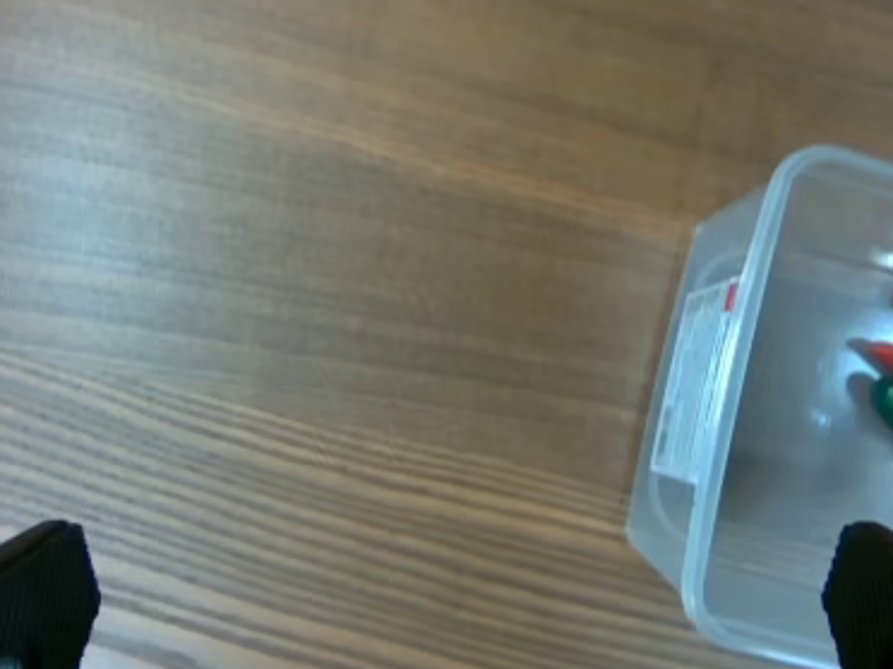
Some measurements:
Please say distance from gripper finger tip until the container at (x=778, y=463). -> 32.2cm away.
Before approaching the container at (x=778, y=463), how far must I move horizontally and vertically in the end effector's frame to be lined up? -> Move 15.0cm right and 17.0cm down.
